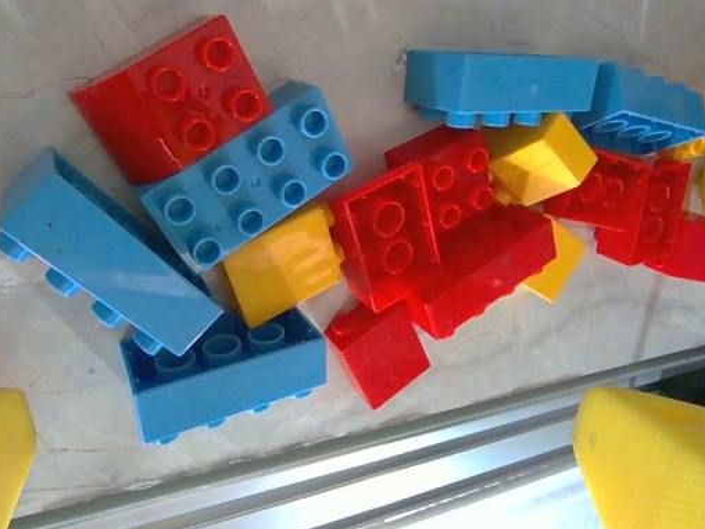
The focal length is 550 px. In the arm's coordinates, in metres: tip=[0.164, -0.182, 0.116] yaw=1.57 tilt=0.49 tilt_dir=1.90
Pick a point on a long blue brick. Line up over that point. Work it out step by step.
Long blue brick: pixel (100, 253)
Going straight down, the gripper lands at: (179, 261)
Offset right in the picture ≈ -0.022 m
Offset up in the picture ≈ 0.010 m
Picture right, in the arm's axes = (cos(yaw), sin(yaw)) = (cos(1.57), sin(1.57)) = (0.001, 1.000)
Picture up, in the arm's axes = (-sin(yaw), cos(yaw)) = (-1.000, 0.001)
Move = offset right * picture right + offset up * picture up = -0.022 * (0.001, 1.000) + 0.010 * (-1.000, 0.001) = (-0.010, -0.022) m
Goal = tip + move = (0.164, -0.182) + (-0.010, -0.022) = (0.154, -0.204) m
Length of the move = sqrt((-0.010)^2 + (-0.022)^2) = 0.024 m
Lined up before moving (within 0.02 m)? 0.024 >= 0.02, so no
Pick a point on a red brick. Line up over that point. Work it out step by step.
Red brick: pixel (171, 100)
Going straight down, the gripper lands at: (179, 261)
Offset right in the picture ≈ 0.001 m
Offset up in the picture ≈ 0.047 m
Picture right, in the arm's axes = (cos(yaw), sin(yaw)) = (cos(1.57), sin(1.57)) = (0.001, 1.000)
Picture up, in the arm's axes = (-sin(yaw), cos(yaw)) = (-1.000, 0.001)
Move = offset right * picture right + offset up * picture up = 0.001 * (0.001, 1.000) + 0.047 * (-1.000, 0.001) = (-0.047, 0.001) m
Goal = tip + move = (0.164, -0.182) + (-0.047, 0.001) = (0.117, -0.181) m
Length of the move = sqrt((-0.047)^2 + 0.001^2) = 0.047 m
Lined up before moving (within 0.02 m)? 0.047 >= 0.02, so no
